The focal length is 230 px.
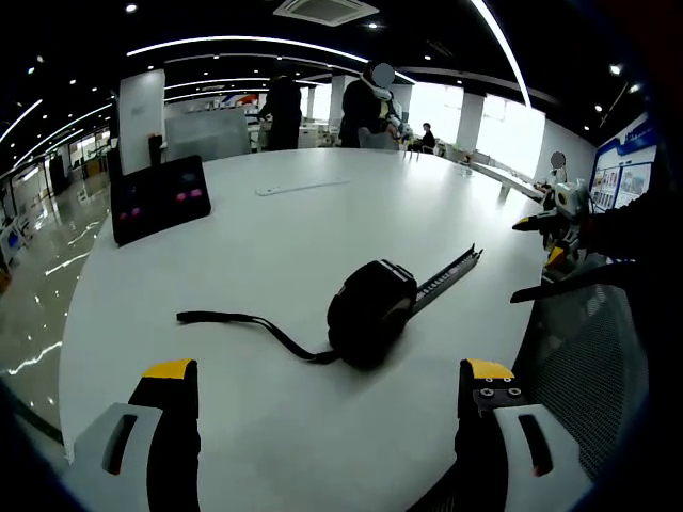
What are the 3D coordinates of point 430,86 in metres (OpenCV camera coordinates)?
(2.685, -4.926, 4.584)

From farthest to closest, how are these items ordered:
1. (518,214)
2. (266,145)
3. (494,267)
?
(266,145) > (518,214) > (494,267)

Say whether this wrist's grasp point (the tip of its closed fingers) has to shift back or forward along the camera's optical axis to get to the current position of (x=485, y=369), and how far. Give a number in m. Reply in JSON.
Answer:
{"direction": "back", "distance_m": 0.027}

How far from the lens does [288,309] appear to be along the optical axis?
0.254m

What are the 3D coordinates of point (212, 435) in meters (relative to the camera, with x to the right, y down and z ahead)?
(-0.103, 0.147, 0.125)

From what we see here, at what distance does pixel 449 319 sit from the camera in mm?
260

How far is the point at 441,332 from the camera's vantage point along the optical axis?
243 mm

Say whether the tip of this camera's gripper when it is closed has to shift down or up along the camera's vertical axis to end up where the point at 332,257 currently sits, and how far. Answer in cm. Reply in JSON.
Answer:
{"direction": "up", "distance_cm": 6.3}

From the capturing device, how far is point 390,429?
15.2 cm

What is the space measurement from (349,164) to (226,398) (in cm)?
95.3

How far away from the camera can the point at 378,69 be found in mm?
1191

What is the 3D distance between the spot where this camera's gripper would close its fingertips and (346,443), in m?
0.095

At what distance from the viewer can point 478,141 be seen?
4.326m

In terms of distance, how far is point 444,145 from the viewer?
14.242ft

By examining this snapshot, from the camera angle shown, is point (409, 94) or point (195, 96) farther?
point (409, 94)

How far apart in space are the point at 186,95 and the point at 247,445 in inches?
278.45

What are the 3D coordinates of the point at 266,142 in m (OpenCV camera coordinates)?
(-0.977, -1.653, 2.755)

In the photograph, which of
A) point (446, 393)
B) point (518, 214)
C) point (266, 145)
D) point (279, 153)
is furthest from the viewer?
point (266, 145)

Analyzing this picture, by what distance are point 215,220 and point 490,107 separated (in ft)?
21.133

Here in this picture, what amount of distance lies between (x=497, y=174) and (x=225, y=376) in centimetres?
355.6

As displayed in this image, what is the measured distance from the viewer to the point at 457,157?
4206 mm

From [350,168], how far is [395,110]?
1039mm

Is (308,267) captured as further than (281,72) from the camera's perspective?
No

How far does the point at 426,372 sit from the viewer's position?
0.200 meters

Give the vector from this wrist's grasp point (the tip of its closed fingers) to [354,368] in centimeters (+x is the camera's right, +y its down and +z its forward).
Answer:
(1.5, 4.6, 8.5)

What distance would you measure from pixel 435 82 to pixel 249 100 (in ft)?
17.353

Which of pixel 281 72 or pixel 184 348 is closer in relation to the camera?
pixel 184 348
